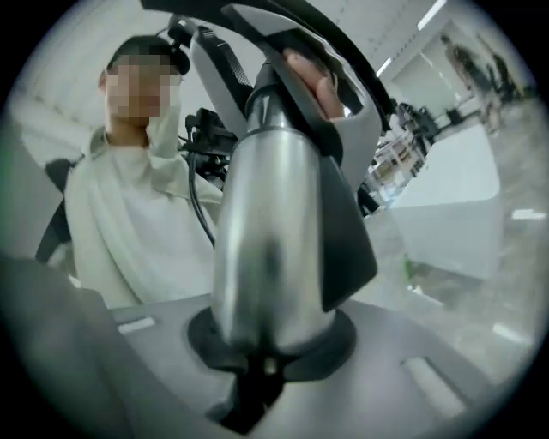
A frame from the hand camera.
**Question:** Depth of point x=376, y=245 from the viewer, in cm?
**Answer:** Point x=376, y=245 sits about 133.5 cm away.

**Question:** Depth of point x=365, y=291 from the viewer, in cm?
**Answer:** Point x=365, y=291 sits about 92.8 cm away.

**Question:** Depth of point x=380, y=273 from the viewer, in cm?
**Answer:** Point x=380, y=273 sits about 97.0 cm away.

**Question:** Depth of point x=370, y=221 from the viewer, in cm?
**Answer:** Point x=370, y=221 sits about 188.9 cm away.

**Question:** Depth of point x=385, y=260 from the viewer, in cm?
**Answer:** Point x=385, y=260 sits about 104.7 cm away.

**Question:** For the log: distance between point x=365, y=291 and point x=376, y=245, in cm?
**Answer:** My estimate is 66.9 cm.

